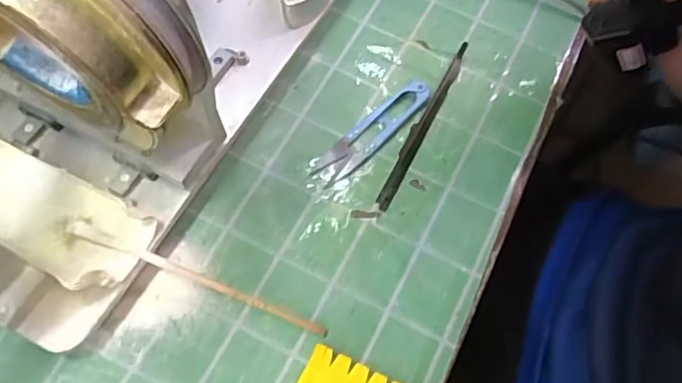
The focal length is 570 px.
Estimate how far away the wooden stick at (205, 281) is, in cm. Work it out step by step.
Edges: (69, 224), (326, 335)
Physical size across the view ≈ 16.5 cm
Apparent size = √((326 - 69)² + (335 - 224)²) = 280 px
Depth = focal length × physical size / apparent size = 570 × 16.5 / 280 = 33.6 cm
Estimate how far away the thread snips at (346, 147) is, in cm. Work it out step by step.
Edges: (322, 177), (426, 83)
Physical size across the view ≈ 9.9 cm
Apparent size = √((426 - 322)² + (177 - 83)²) = 140 px
Depth = focal length × physical size / apparent size = 570 × 9.9 / 140 = 40.3 cm
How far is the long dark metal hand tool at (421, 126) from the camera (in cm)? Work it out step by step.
Edges: (465, 42), (378, 209)
Physical size across the view ≈ 13.5 cm
Apparent size = √((465 - 378)² + (209 - 42)²) = 188 px
Depth = focal length × physical size / apparent size = 570 × 13.5 / 188 = 40.9 cm
